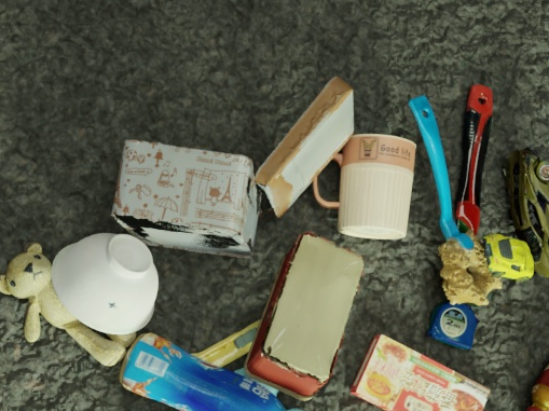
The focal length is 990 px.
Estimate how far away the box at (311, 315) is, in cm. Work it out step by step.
Edges: (335, 243), (280, 390)
True size: about 17.0 cm
Apparent size = sqrt((335 - 280)^2 + (390 - 243)^2) = 157 px
Distance = focal length * true size / apparent size = 990 * 17.0 / 157 = 107.2 cm
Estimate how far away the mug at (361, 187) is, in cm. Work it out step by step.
Edges: (364, 133), (364, 238)
True size: about 12.0 cm
Apparent size = 238 - 133 = 105 px
Distance = focal length * true size / apparent size = 990 * 12.0 / 105 = 113.1 cm
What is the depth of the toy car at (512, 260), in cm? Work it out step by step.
Edges: (485, 257), (533, 257)
True size: about 5.5 cm
Apparent size = 533 - 485 = 48 px
Distance = focal length * true size / apparent size = 990 * 5.5 / 48 = 113.4 cm
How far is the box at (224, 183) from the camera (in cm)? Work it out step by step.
Edges: (111, 211), (350, 136)
True size: about 25.8 cm
Apparent size = sqrt((350 - 111)^2 + (211 - 136)^2) = 250 px
Distance = focal length * true size / apparent size = 990 * 25.8 / 250 = 102.2 cm
